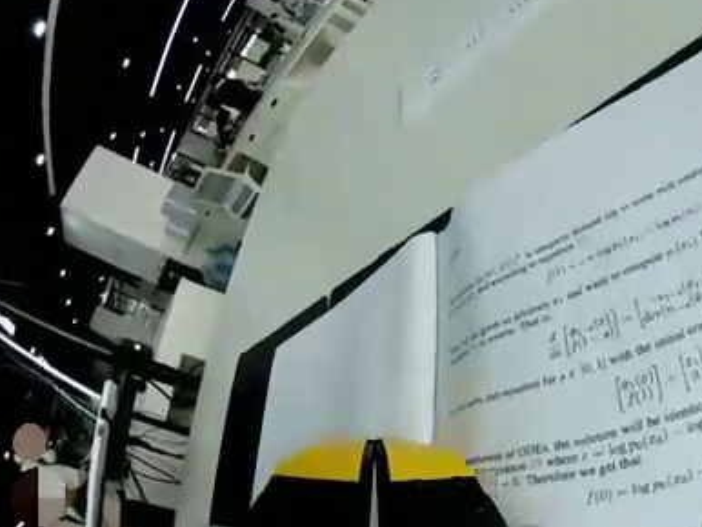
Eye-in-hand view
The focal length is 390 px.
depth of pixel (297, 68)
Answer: ~2.377 m
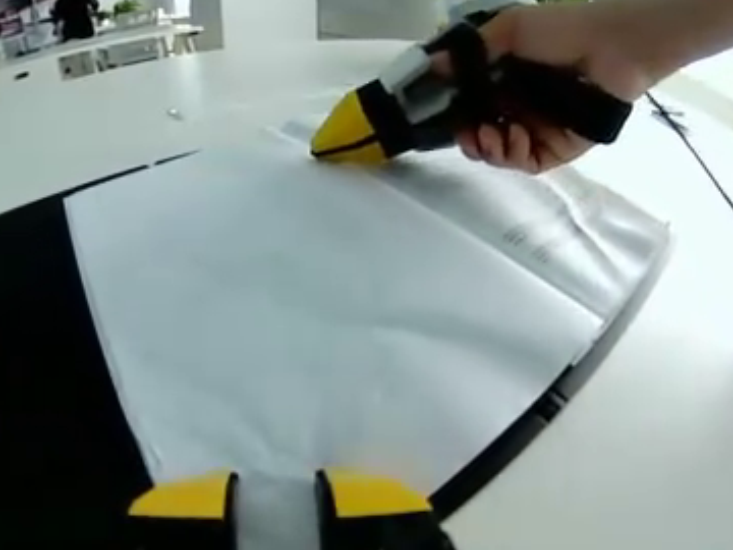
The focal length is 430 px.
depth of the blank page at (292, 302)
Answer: ~0.181 m
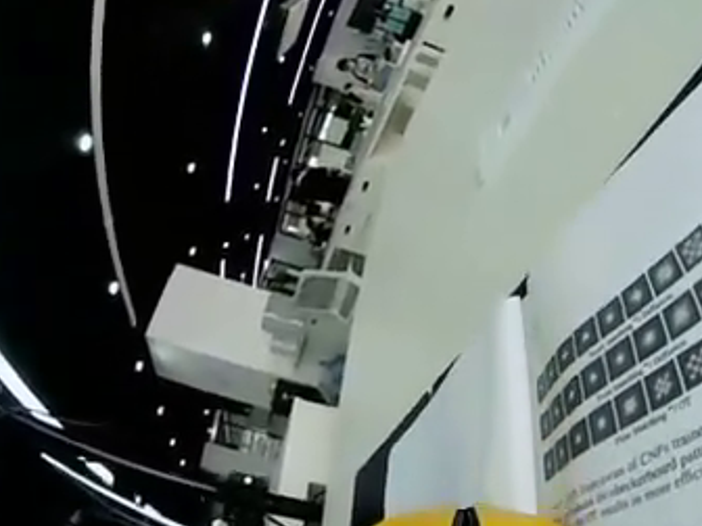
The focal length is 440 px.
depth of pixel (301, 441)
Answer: ~1.886 m
